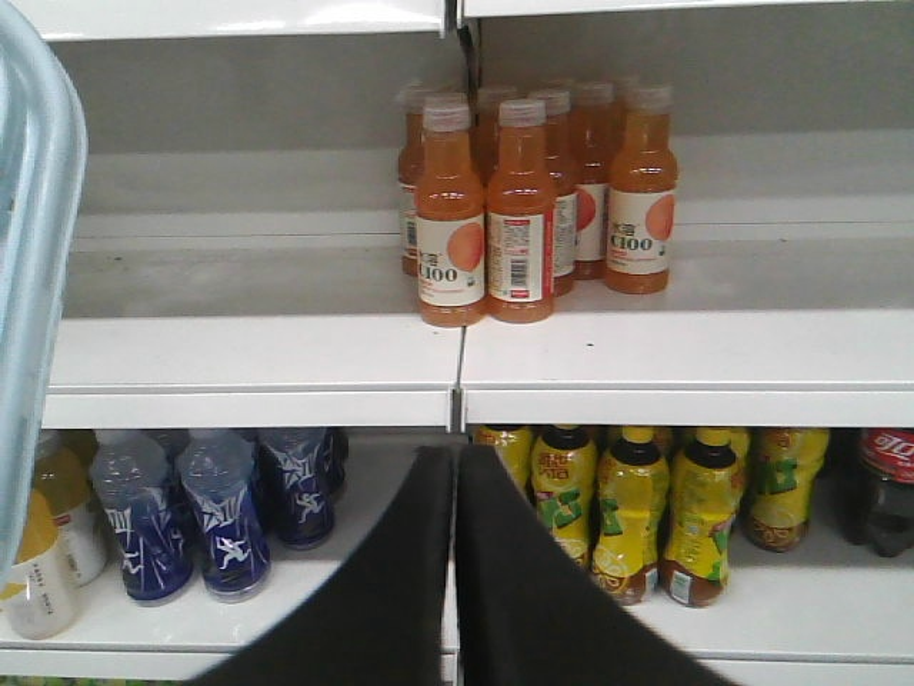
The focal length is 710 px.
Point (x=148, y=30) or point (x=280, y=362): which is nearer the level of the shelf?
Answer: point (x=280, y=362)
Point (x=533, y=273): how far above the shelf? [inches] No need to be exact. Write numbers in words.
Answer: two inches
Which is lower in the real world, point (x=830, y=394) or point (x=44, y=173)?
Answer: point (x=830, y=394)
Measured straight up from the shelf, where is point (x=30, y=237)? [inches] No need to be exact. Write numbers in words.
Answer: nine inches
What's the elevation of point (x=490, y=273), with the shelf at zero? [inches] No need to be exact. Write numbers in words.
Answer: two inches
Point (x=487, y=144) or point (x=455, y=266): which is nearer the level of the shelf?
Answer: point (x=455, y=266)
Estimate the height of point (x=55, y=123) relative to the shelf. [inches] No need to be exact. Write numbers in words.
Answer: ten inches
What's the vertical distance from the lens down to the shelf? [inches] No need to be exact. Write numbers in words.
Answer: twelve inches
